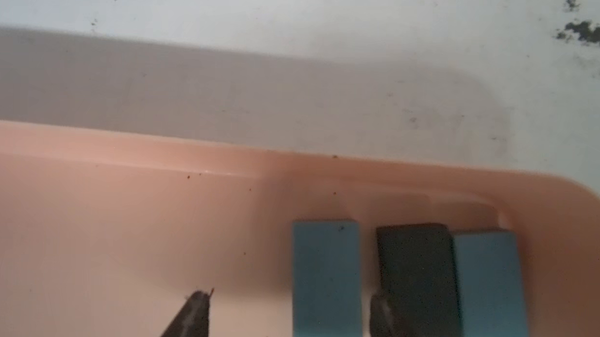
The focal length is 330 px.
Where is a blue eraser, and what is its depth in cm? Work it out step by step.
Location: (325, 292)
Endpoints: (293, 292), (361, 291)
Size in the image = √((361 - 293)² + (292 - 291)²) = 68 px
Physical size ≈ 2.4 cm
Distance from the camera = focal length · physical size / size in the image = 330 · 2.4 / 68 = 11.6 cm
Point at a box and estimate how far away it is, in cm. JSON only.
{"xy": [29, 238], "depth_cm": 12.7}
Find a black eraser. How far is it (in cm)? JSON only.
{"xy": [415, 272], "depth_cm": 11.7}
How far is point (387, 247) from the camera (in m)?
0.117
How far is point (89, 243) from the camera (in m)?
0.126
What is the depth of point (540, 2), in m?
0.143
